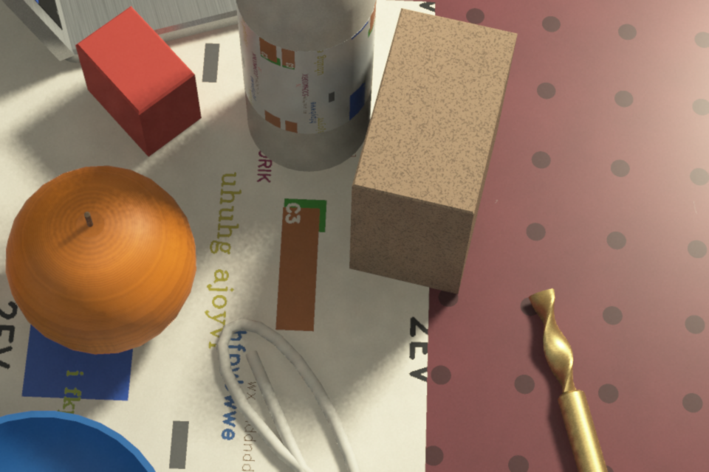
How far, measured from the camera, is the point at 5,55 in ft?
2.683

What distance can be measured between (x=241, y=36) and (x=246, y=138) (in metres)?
0.093

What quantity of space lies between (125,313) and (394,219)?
0.121 metres

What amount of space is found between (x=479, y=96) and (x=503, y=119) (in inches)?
3.99

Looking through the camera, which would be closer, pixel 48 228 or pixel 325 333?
pixel 48 228

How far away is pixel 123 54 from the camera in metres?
0.767

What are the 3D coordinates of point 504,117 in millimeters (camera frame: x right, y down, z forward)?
(73, -58, 808)

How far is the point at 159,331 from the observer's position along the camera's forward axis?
28.55 inches

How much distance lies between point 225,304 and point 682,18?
273 millimetres

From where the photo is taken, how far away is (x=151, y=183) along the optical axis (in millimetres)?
727

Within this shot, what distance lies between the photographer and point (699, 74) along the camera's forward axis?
82.0 cm

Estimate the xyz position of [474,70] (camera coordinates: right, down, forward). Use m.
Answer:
(0.052, -0.071, 0.714)

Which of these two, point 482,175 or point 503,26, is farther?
point 503,26

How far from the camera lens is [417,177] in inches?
27.27

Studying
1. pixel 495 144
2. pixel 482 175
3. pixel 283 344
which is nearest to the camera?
pixel 482 175

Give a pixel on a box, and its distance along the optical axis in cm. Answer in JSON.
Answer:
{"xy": [428, 150], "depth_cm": 69.8}

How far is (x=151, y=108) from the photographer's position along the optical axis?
75.9 cm

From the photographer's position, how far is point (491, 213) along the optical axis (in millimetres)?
788
